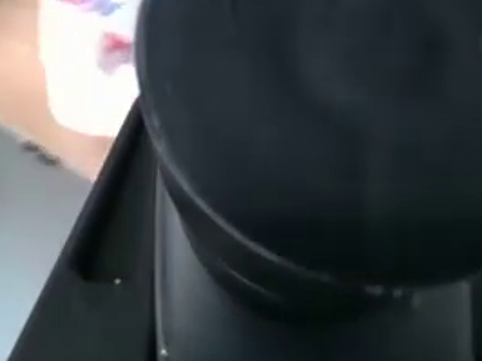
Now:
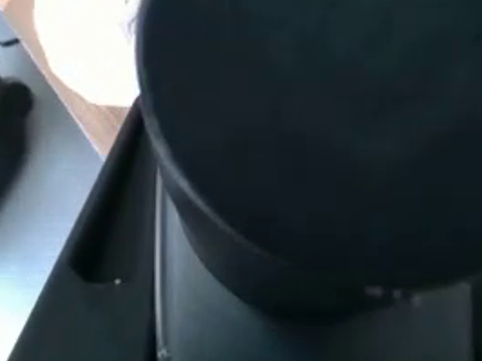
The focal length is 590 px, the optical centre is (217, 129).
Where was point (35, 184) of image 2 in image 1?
out of view
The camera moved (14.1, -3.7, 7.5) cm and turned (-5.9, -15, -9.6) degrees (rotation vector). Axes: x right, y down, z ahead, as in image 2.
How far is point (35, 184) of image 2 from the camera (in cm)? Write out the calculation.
Same point in image 1: out of view, so can't triangulate
Depth: about 177.9 cm
